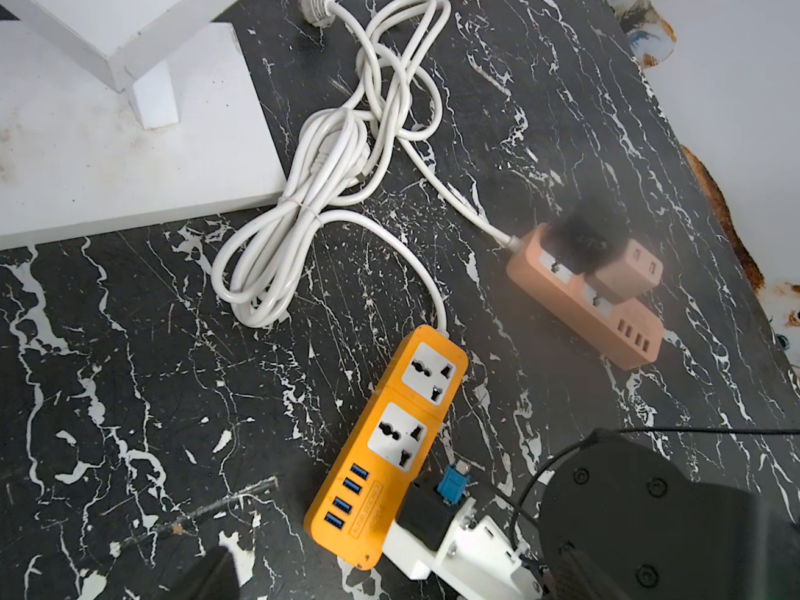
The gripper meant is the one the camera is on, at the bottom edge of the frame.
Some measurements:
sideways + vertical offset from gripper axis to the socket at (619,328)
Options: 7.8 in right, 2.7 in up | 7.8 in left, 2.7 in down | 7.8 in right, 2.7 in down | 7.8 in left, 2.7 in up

7.8 in right, 2.7 in down

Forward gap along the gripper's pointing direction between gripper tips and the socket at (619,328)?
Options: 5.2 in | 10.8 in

10.8 in

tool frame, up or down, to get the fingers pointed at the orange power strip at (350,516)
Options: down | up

down

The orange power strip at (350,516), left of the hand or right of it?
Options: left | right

left

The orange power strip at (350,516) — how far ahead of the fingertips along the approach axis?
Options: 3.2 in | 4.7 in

4.7 in

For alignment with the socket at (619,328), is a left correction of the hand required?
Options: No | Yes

No

